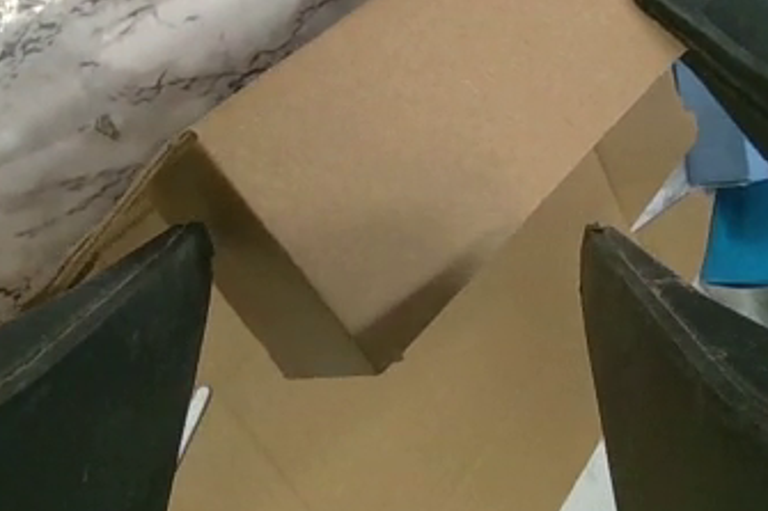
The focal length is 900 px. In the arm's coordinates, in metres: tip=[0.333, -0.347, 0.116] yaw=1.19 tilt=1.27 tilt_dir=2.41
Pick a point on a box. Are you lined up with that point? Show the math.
Box: pixel (402, 186)
Spot straight below the gripper: (388, 248)
Offset right in the picture ≈ 0.003 m
Offset up in the picture ≈ 0.011 m
Picture right, in the arm's axes = (cos(yaw), sin(yaw)) = (cos(1.19), sin(1.19)) = (0.372, 0.928)
Picture up, in the arm's axes = (-sin(yaw), cos(yaw)) = (-0.928, 0.372)
Move = offset right × picture right + offset up × picture up = 0.003 × (0.372, 0.928) + 0.011 × (-0.928, 0.372) = (-0.009, 0.007) m
Target = tip + move = (0.333, -0.347) + (-0.009, 0.007) = (0.324, -0.340) m
Distance to move = √((-0.009)² + 0.007²) = 0.011 m
Lined up (within 0.02 m)? 0.011 < 0.02, so yes
